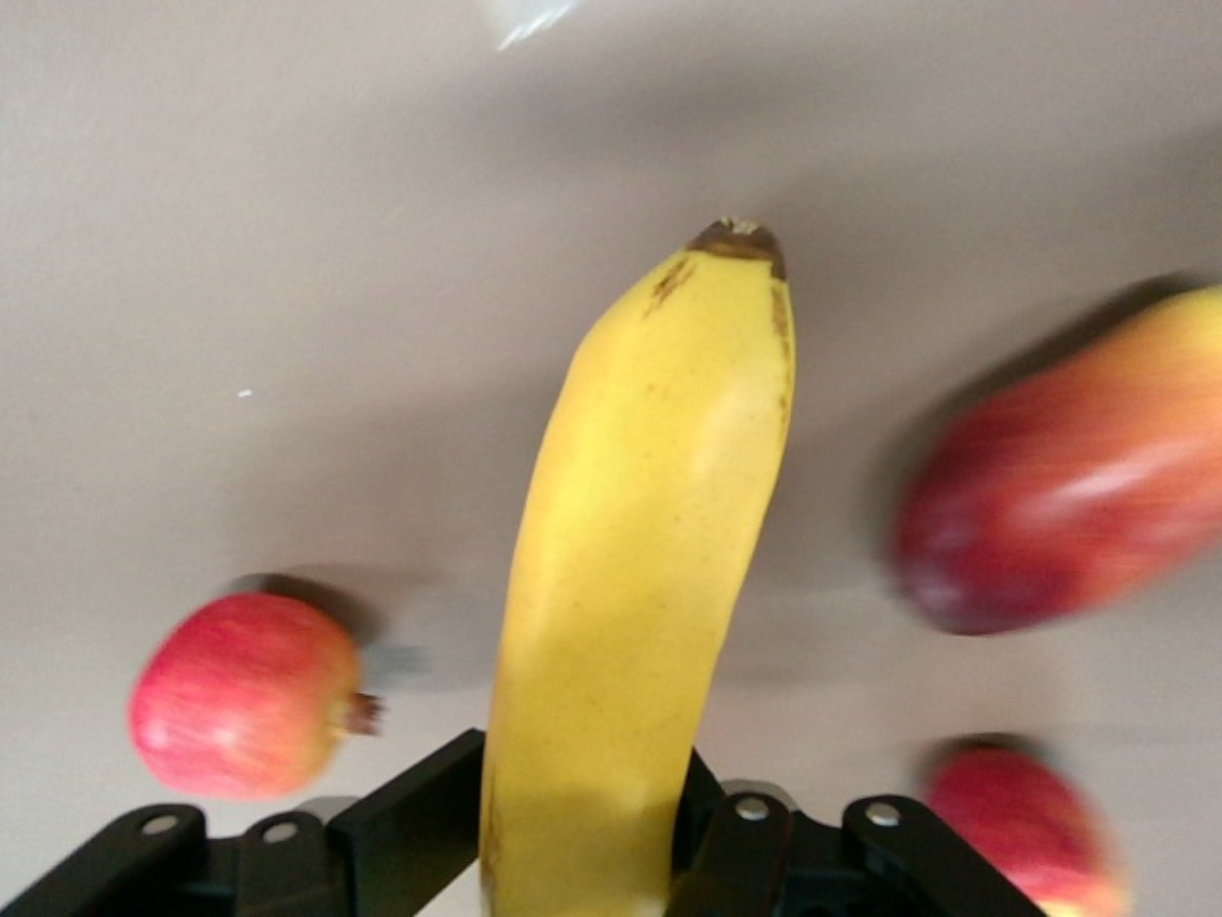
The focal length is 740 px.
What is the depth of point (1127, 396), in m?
0.18
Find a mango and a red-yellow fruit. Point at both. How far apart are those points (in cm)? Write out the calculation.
Mango: pixel (1068, 488), depth ~ 18.4 cm
Red-yellow fruit: pixel (245, 692), depth ~ 25.5 cm
Difference across the image ~ 25.3 cm
Depth difference = 25.5 - 18.4 = 7.1 cm
Straight-line distance = sqrt(difference across the image**2 + depth difference**2) = sqrt(25.3**2 + 7.1**2) = 26.3 cm
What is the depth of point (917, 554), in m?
0.21
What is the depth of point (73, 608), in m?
0.32
